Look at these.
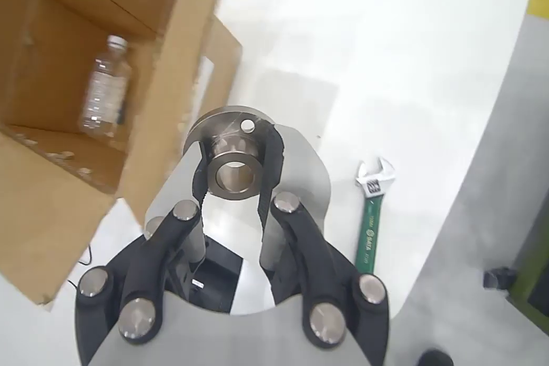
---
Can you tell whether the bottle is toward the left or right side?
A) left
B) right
A
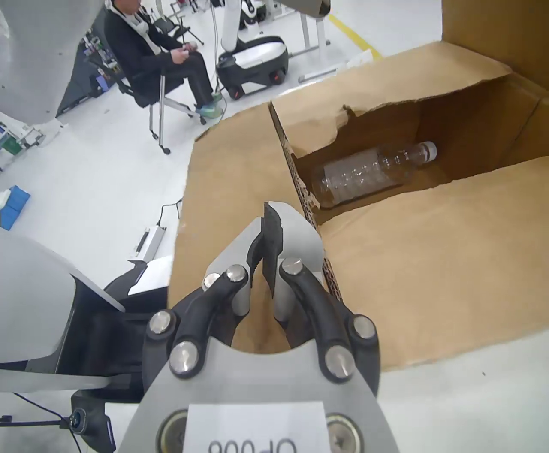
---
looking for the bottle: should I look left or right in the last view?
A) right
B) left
A
